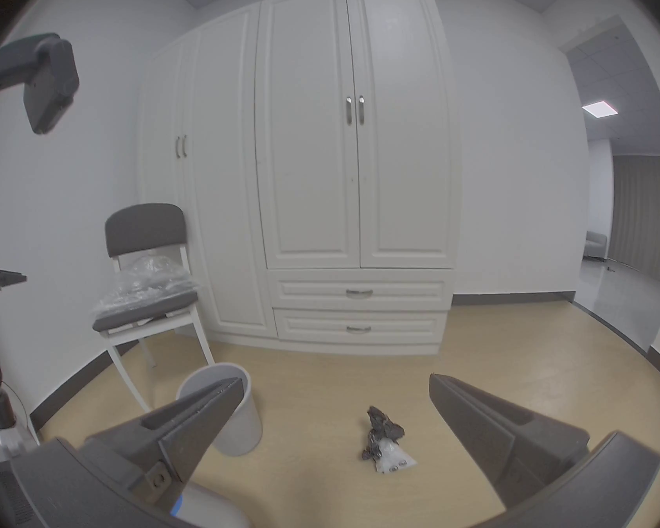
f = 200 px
1. Need depth of the point at column 279, row 135 from the camera.
A. 1472 mm B. 705 mm C. 3071 mm
B. 705 mm
2. Need depth of the point at column 261, row 254 from the camera.
A. 1501 mm B. 849 mm
B. 849 mm
3. Need depth of the point at column 377, row 115 from the camera.
A. 396 mm B. 642 mm
B. 642 mm
4. Need depth of the point at column 331, row 304 from the camera.
A. 855 mm B. 1873 mm C. 390 mm D. 178 mm
A. 855 mm
5. Need depth of the point at column 411, row 398 from the camera.
A. 204 mm B. 646 mm C. 1149 mm D. 364 mm
B. 646 mm
6. Need depth of the point at column 391, row 446 from the camera.
A. 415 mm B. 287 mm C. 601 mm D. 198 mm
A. 415 mm
